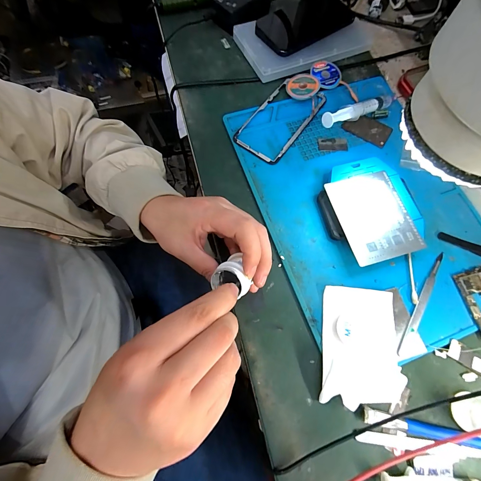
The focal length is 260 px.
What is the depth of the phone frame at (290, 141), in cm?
34.9
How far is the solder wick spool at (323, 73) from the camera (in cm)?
37.1
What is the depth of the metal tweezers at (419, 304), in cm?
27.6
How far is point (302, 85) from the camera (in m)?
0.355
